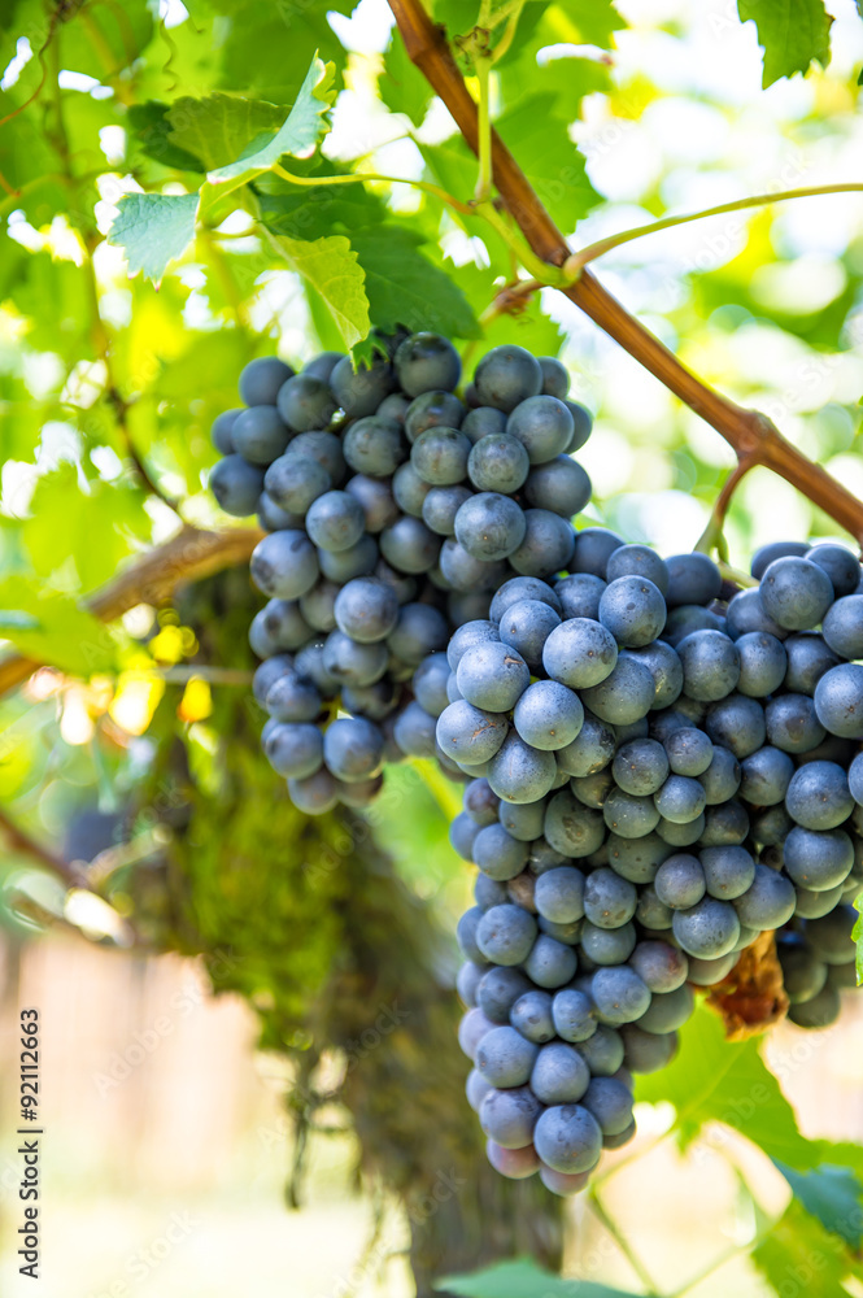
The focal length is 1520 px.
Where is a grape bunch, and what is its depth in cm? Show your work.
Position in the image: (389, 538)
Endpoints: (292, 798), (456, 355)
Size in the image = √((456 − 292)² + (798 − 355)²) = 472 px
True size ≈ 12.3 cm
Depth = focal length × true size ÷ size in the image = 1520 × 12.3 ÷ 472 = 39.6 cm
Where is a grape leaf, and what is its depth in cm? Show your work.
Position in the image: (728, 1093)
Endpoints: (676, 1055), (822, 1159)
Size in the image = √((822 − 676)² + (1159 − 1055)²) = 179 px
True size ≈ 5.6 cm
Depth = focal length × true size ÷ size in the image = 1520 × 5.6 ÷ 179 = 47.6 cm
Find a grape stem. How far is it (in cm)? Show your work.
Position in the image: (375, 175)
Endpoints: (271, 168), (474, 207)
Size in the image = √((474 − 271)² + (207 − 168)²) = 207 px
True size ≈ 5.1 cm
Depth = focal length × true size ÷ size in the image = 1520 × 5.1 ÷ 207 = 37.4 cm
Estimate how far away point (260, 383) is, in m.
0.411
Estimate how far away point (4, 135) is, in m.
0.472
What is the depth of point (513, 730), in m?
0.342
